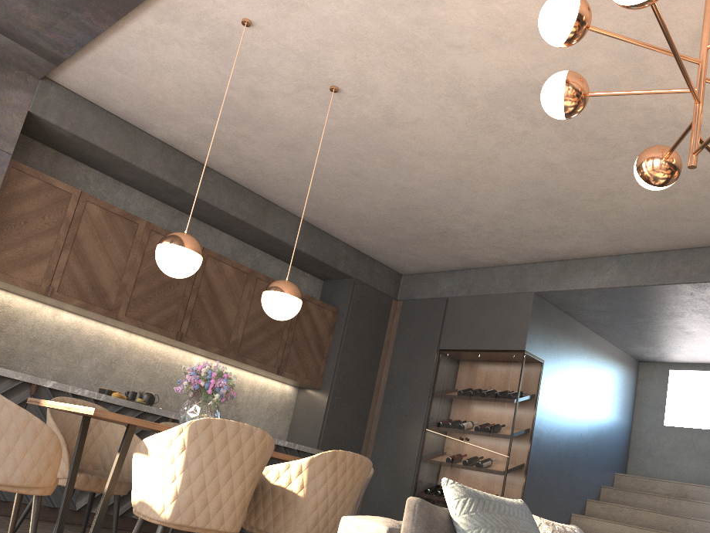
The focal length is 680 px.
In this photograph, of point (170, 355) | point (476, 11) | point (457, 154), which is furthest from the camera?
point (170, 355)

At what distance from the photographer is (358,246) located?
23.2 feet

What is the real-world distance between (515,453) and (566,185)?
8.06 feet

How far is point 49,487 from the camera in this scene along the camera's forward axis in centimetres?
276

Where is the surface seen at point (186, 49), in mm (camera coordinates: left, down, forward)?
(1051, -1343, 4383)

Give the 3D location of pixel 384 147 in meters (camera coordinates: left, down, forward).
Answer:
(-0.21, -0.85, 5.01)

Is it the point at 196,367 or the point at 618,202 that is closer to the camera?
the point at 196,367

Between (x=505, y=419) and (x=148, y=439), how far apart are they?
4043 mm

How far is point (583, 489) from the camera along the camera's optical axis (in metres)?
6.76

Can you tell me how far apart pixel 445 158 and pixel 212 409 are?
253 cm

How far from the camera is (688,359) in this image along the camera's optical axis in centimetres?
735

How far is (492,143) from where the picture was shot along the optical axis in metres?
4.63

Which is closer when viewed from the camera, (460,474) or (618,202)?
(618,202)

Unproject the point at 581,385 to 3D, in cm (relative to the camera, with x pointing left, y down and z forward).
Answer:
(-231, 122, 686)

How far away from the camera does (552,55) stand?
3679 millimetres

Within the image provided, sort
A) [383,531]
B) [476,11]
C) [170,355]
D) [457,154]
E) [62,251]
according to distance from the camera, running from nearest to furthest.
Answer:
[383,531] < [476,11] < [457,154] < [62,251] < [170,355]

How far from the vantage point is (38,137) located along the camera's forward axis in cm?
543

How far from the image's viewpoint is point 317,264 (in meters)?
6.97

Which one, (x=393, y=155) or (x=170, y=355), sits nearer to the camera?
(x=393, y=155)

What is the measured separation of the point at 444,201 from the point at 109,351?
307 cm

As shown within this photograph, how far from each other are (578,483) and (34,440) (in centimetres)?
555

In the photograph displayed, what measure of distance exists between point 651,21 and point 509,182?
188cm

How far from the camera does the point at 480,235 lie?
6.15 meters
